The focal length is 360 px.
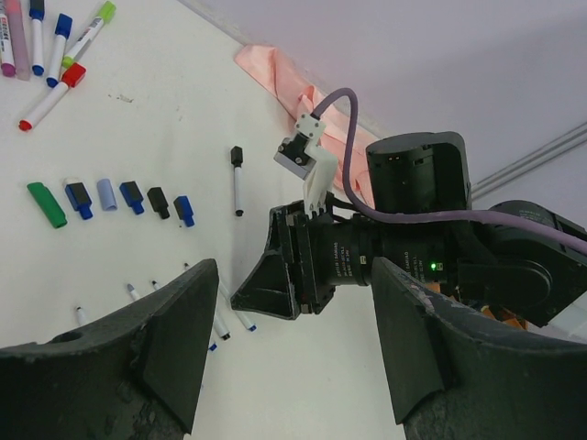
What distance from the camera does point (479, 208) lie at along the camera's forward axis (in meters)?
1.00

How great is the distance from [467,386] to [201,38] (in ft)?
2.03

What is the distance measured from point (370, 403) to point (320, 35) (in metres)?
0.59

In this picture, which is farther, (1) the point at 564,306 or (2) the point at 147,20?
(2) the point at 147,20

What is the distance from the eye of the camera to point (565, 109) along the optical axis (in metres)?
0.80

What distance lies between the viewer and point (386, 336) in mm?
123

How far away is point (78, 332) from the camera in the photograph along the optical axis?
79 millimetres

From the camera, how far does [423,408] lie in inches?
3.48

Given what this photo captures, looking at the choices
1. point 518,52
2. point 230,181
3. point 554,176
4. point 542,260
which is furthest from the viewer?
point 554,176

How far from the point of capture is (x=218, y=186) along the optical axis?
0.44 m

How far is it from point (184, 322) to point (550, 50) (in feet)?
2.79

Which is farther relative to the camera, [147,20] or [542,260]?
[147,20]

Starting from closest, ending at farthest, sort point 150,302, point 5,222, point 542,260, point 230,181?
1. point 150,302
2. point 542,260
3. point 5,222
4. point 230,181

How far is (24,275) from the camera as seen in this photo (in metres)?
0.27

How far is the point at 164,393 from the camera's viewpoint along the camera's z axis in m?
0.09

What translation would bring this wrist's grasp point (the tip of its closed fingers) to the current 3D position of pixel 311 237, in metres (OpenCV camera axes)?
(0.013, -0.004, 0.150)

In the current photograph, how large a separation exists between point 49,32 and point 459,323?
0.49 m

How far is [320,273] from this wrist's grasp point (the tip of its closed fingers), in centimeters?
16.1

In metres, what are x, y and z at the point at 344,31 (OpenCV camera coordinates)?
(0.081, -0.334, 0.632)

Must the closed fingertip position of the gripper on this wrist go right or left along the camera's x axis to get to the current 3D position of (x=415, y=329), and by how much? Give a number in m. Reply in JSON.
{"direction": "right", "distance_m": 0.033}

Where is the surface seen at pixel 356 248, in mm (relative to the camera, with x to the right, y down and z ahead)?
(46, 24, 290)

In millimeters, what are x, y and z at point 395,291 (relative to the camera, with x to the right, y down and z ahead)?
(30, 23, 111)

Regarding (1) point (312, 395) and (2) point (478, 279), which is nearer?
(2) point (478, 279)

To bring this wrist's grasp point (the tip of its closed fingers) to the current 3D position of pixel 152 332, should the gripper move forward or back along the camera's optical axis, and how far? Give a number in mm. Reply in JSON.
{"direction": "back", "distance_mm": 68}

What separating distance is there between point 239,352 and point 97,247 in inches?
6.58

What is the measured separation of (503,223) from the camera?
0.23m

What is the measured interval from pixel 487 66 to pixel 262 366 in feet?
2.29
